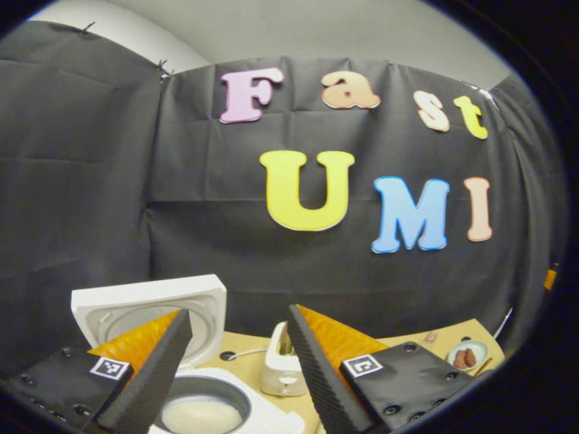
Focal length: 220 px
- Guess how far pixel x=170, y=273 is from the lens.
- 31.7 inches
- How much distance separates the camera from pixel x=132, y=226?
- 28.1 inches
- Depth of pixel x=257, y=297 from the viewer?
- 31.7 inches
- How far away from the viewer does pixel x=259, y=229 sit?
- 31.5 inches
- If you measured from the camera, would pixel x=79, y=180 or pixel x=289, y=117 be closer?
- pixel x=79, y=180
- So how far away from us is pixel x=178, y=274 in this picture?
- 31.6 inches
